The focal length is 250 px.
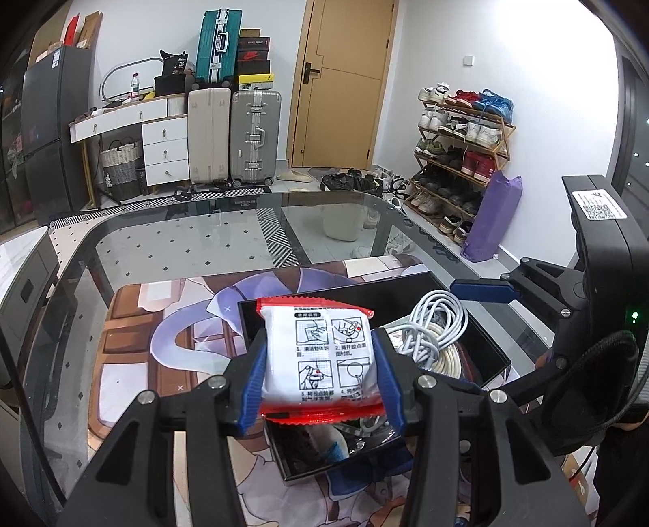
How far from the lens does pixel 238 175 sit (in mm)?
1685

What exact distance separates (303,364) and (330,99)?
249.1cm

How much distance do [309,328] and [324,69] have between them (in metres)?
2.476

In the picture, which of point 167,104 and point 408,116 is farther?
point 408,116

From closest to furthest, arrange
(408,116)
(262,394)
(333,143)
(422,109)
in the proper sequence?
(262,394) → (422,109) → (408,116) → (333,143)

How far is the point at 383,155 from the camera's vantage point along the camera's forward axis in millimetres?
2394

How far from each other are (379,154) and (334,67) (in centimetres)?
106.4

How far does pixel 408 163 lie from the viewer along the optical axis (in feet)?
6.851

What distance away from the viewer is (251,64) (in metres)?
1.279

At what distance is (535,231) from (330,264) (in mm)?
1498

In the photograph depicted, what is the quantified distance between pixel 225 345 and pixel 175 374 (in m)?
0.058

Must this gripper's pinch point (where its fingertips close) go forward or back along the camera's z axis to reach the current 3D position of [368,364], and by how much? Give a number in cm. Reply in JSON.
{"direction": "back", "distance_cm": 2.7}

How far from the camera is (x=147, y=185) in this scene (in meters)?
1.445

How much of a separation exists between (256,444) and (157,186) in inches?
77.36

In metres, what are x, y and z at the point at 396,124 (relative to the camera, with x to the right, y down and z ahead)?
(0.727, -1.444, 2.107)

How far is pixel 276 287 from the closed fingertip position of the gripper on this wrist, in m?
0.172

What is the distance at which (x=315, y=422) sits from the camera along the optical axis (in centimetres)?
9.2

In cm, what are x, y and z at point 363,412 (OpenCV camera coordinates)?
(1.8, 6.6, 10.0)

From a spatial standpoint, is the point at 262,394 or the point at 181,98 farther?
the point at 181,98

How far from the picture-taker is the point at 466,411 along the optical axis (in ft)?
0.202

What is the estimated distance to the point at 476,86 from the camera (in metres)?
1.172

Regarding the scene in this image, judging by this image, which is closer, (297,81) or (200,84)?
(200,84)

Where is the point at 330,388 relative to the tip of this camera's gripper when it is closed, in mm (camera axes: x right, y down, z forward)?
(3, 14, -36)

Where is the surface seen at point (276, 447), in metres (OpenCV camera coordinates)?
(-0.022, 0.082, 0.092)

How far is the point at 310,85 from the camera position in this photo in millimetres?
1820

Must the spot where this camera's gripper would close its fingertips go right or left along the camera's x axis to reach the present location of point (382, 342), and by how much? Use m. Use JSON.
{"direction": "right", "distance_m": 0.026}

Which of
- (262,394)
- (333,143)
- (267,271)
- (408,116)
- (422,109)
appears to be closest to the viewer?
(262,394)
